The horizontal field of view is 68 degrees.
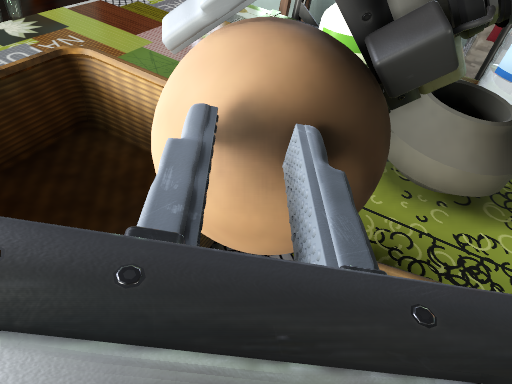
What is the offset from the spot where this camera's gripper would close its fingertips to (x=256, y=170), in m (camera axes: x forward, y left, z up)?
(0.007, -0.002, -0.013)

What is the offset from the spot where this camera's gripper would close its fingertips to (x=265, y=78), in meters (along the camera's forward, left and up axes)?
(0.004, -0.005, 0.025)

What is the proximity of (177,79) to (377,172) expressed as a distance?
106 millimetres

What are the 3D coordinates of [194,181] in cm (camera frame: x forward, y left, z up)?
(10.3, 1.7, 0.3)

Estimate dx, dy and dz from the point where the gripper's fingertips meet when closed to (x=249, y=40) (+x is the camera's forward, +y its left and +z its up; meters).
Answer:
(0.013, 0.001, 0.044)

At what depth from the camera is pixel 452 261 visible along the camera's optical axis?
15.96 inches

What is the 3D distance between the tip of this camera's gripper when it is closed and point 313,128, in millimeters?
25

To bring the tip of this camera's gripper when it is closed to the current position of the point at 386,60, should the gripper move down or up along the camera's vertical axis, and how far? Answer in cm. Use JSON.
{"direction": "up", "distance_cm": 4.0}

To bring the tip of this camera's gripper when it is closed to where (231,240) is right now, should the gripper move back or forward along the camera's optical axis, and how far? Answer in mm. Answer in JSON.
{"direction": "forward", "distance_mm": 39}

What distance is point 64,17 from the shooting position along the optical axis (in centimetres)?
71.3

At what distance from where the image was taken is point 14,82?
14.32 inches

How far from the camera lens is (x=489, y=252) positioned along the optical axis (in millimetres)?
425

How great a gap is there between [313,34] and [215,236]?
10.8 cm

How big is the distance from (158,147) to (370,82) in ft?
0.347

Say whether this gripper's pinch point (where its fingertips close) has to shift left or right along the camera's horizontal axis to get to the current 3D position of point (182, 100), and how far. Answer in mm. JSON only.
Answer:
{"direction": "left", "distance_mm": 31}

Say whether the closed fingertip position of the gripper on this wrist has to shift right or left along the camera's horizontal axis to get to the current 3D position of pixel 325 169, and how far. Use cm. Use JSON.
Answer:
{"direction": "right", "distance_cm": 2.4}

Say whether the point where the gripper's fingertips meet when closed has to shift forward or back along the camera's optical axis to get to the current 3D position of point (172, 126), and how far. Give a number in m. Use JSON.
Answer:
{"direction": "forward", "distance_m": 0.020}

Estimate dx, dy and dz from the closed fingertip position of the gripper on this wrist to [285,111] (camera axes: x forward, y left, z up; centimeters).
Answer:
(0.2, -1.4, 1.1)

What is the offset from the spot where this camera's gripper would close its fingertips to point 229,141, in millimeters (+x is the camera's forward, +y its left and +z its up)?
(5, 9, -1)

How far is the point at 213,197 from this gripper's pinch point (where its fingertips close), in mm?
35
